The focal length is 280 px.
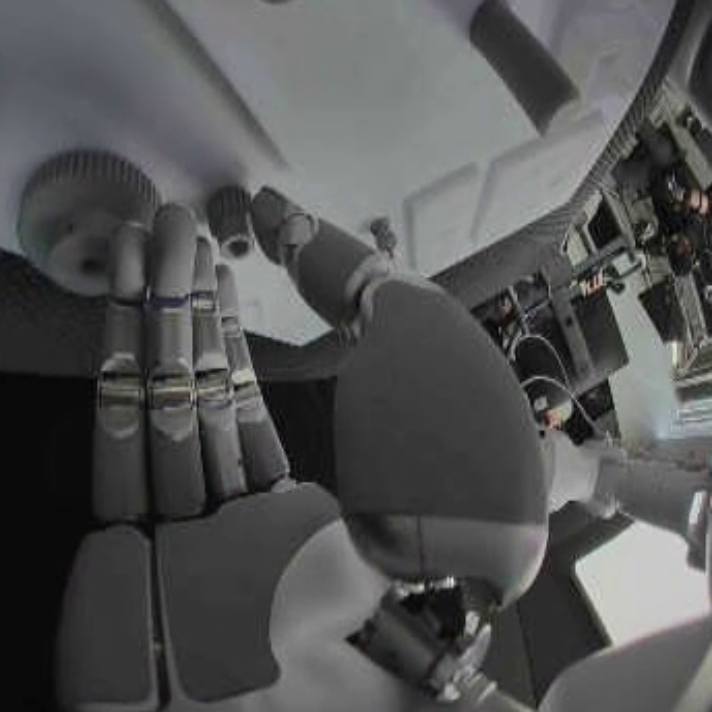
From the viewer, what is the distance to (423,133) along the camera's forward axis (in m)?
0.118

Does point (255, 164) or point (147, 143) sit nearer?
point (147, 143)

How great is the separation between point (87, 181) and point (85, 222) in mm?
12

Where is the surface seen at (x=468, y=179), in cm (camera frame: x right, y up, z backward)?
(7.5, 8.7, -15.8)

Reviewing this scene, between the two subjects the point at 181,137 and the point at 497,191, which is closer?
the point at 181,137

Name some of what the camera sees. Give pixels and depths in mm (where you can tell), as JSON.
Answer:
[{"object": "board", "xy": [388, 102], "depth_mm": 95}, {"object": "small peg", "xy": [230, 212], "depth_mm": 101}, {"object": "cylinder pin", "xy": [528, 61]}]

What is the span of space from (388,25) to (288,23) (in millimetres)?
33

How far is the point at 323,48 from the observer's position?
66 millimetres

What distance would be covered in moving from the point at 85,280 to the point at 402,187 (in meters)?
0.164

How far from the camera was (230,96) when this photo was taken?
6.8 cm

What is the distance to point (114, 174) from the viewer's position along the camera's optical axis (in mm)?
60

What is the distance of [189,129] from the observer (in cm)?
7.0

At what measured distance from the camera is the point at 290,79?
0.236 ft

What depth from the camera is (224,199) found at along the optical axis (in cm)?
10.0

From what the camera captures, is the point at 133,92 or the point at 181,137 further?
the point at 181,137

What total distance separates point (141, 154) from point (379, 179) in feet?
0.372

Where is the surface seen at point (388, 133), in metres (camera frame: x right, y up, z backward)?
(0.018, 0.079, -0.111)

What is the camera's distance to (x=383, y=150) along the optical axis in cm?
11.9
